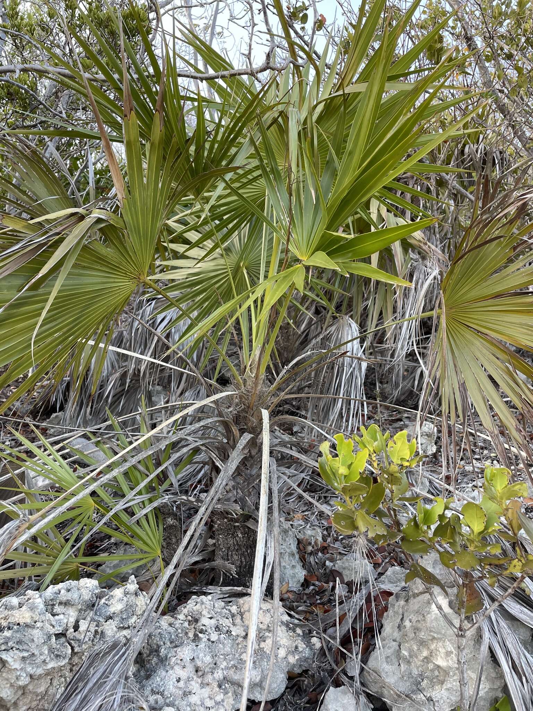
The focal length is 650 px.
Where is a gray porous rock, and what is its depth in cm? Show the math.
Location: (289, 557)
Opposite edges: (284, 521), (293, 587)
Size in the image = sqrt((293 - 284)**2 + (587 - 521)**2) = 67 px
Actual size ~ 15.0 cm
Depth = focal length * actual size / size in the image = 650 * 15.0 / 67 = 145.5 cm
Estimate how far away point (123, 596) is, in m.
1.18
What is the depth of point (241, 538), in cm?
139.9
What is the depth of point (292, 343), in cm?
200.7
